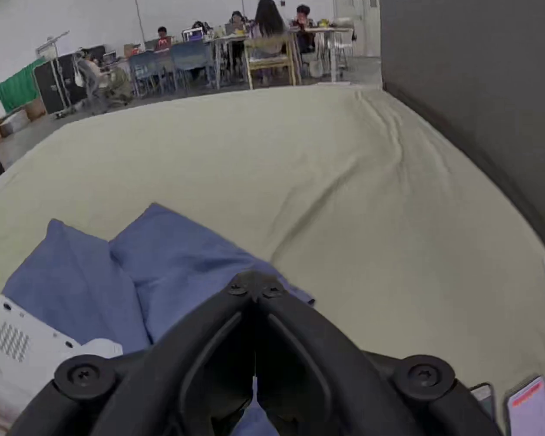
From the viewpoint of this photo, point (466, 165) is 499 mm away.
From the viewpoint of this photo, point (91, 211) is 493 mm away.
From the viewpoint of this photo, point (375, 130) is 664 mm away.
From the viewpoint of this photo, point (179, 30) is 4307 mm away.
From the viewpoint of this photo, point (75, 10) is 3436 mm away.
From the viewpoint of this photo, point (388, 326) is 281 mm away.
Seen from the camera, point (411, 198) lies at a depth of 444 mm.
